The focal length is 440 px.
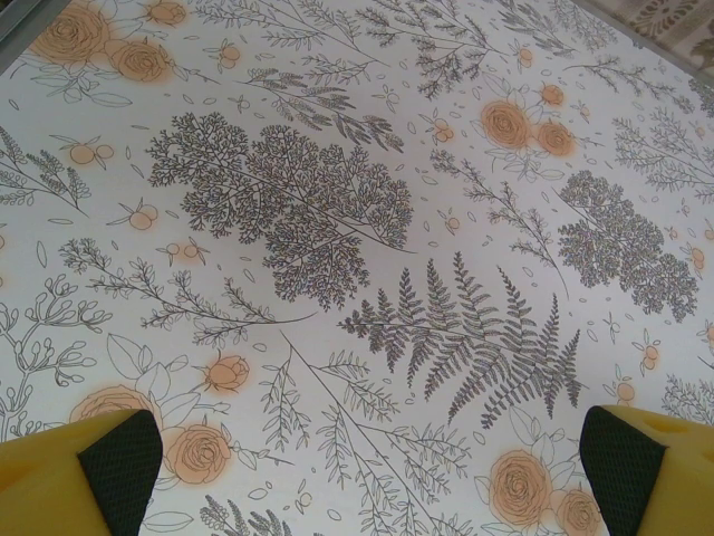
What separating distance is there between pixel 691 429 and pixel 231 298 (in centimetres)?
20.1

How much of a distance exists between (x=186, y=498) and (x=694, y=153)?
1.449 ft

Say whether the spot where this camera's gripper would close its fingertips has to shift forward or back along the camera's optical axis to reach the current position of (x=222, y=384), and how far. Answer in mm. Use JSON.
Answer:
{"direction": "forward", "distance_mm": 125}

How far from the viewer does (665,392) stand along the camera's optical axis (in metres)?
0.288

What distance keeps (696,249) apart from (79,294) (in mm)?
414

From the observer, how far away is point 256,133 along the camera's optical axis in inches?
10.23

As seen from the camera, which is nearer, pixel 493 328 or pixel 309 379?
pixel 309 379

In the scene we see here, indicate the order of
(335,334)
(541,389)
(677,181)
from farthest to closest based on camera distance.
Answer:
(677,181) → (541,389) → (335,334)

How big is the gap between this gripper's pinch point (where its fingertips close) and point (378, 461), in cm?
15.1

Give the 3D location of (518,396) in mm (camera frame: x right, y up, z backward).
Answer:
(94, -77, -259)

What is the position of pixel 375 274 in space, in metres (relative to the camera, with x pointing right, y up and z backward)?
(0.009, -0.003, -0.256)

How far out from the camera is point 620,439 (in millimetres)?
80

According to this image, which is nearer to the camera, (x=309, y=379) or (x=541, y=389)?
(x=309, y=379)

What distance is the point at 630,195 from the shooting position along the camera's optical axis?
1.071ft

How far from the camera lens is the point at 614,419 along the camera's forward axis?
82mm

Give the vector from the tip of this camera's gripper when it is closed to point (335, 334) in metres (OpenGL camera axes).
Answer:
(-0.016, -0.002, -0.147)

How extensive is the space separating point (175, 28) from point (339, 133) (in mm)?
118

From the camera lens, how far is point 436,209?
27.8cm

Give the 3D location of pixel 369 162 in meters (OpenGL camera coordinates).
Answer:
(0.006, 0.067, -0.275)

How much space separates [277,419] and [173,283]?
88 millimetres

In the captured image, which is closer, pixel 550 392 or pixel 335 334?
pixel 335 334

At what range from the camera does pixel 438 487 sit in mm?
233

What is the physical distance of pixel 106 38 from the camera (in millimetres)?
251

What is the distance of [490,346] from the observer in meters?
0.263

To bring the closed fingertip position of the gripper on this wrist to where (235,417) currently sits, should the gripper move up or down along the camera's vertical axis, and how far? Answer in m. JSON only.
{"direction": "down", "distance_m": 0.040}

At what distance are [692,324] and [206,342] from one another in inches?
12.95

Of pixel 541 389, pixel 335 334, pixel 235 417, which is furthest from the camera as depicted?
pixel 541 389
